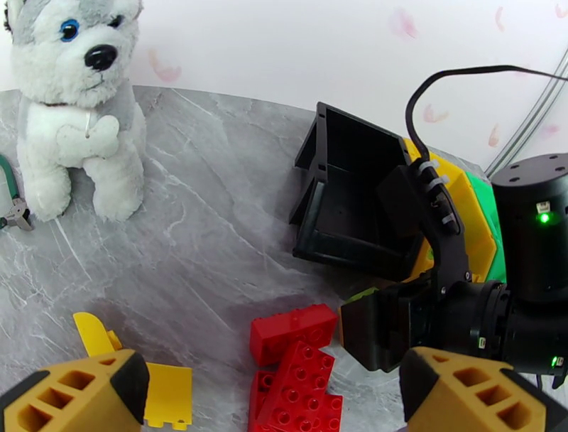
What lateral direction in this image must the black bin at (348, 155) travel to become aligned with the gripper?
left

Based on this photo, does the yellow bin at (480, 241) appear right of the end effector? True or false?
true

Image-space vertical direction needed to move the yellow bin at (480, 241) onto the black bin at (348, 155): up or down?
up

